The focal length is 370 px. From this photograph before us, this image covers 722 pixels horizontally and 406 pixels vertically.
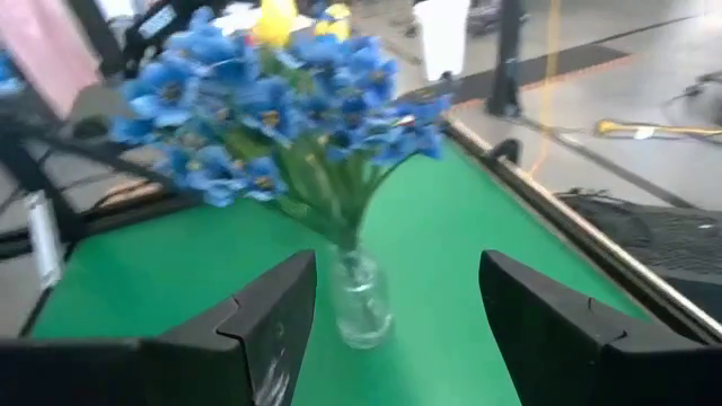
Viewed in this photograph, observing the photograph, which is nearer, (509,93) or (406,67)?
(509,93)

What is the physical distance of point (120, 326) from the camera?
486 mm

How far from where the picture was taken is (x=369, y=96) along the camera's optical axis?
221mm

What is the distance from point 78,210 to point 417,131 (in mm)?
743

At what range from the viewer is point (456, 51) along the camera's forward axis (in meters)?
3.633

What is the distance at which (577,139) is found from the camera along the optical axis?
2.507 m

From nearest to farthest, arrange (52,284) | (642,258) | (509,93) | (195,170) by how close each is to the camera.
1. (195,170)
2. (52,284)
3. (642,258)
4. (509,93)

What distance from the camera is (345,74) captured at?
22.0 cm

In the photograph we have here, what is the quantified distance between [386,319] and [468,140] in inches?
17.37

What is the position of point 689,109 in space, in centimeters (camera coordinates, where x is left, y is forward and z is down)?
(-231.6, 258.3, -67.8)

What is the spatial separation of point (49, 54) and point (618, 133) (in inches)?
172.48

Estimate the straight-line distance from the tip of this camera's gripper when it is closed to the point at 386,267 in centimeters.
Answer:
41.0

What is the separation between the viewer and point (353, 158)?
0.851 ft

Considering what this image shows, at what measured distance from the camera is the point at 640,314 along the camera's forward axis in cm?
40.0

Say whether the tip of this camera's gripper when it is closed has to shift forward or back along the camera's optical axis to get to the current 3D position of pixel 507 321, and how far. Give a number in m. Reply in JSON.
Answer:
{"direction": "back", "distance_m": 0.020}

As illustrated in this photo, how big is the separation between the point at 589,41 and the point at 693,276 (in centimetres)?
419.2

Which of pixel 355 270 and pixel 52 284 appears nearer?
pixel 355 270

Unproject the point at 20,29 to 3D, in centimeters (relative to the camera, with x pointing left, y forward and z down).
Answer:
(263.3, 278.4, -134.1)

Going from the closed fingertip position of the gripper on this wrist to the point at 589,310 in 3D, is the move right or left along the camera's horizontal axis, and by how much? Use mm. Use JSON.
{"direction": "right", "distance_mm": 32}

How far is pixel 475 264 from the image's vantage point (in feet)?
1.627

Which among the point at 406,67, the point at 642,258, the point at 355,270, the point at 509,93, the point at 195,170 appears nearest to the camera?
the point at 195,170

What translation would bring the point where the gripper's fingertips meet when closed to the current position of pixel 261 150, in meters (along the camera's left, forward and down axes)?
(0.074, 0.113, -0.052)

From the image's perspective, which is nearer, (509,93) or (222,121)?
(222,121)

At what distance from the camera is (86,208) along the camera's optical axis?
2.314 feet

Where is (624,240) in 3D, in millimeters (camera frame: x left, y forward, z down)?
(-594, 830, 82)

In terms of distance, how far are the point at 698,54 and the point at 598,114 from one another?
5.093 feet

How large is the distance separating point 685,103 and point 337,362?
3.434 meters
